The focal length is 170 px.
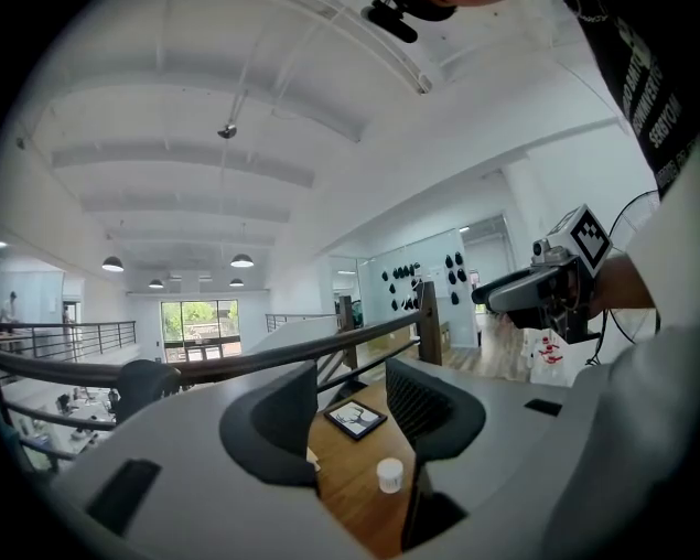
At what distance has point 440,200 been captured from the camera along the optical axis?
3.088 m

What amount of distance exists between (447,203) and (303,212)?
312.6cm

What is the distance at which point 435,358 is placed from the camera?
4.842 ft

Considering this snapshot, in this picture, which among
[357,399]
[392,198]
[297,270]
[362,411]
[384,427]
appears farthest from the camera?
[297,270]

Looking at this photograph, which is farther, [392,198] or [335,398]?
[335,398]

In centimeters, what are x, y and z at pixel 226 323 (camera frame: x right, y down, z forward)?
(-450.9, 159.1, 520.1)

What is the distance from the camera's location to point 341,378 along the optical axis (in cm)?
79.7

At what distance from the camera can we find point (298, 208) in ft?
12.558

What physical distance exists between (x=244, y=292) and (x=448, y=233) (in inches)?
259.86

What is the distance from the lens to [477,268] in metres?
5.576

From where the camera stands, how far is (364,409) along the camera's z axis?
0.573 metres

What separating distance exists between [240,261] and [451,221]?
14.878 feet

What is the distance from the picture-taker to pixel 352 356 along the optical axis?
2.478m

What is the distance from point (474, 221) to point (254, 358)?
12.238 ft

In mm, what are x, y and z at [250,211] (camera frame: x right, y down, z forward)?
(-2493, -1735, 3673)

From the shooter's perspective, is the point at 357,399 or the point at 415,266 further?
the point at 415,266

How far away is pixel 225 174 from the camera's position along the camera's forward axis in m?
2.433

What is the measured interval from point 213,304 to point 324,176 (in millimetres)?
5640

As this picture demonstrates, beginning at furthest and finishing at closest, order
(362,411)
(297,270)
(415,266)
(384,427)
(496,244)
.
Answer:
(496,244) > (297,270) > (415,266) > (362,411) > (384,427)

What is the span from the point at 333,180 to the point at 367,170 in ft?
2.807

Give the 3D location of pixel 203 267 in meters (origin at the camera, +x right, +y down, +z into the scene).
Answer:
(-4.917, -0.429, 4.552)

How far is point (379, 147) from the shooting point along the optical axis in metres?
1.856
